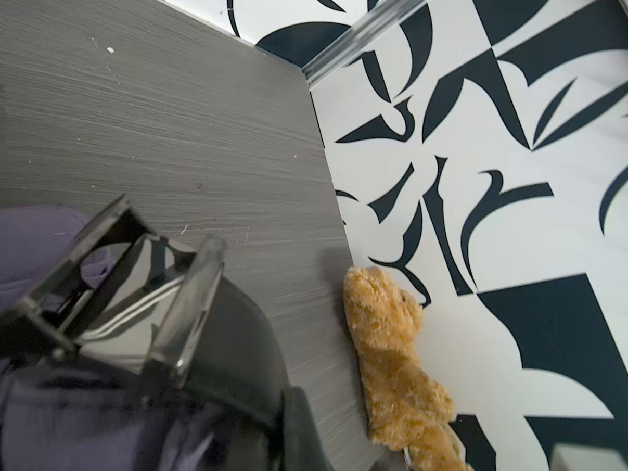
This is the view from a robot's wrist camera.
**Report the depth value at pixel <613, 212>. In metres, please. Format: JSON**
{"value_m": 0.496}

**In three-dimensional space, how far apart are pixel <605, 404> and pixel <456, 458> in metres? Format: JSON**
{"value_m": 0.196}

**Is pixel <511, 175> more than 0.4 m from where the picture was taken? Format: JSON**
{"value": true}

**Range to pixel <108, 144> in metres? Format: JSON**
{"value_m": 0.337}

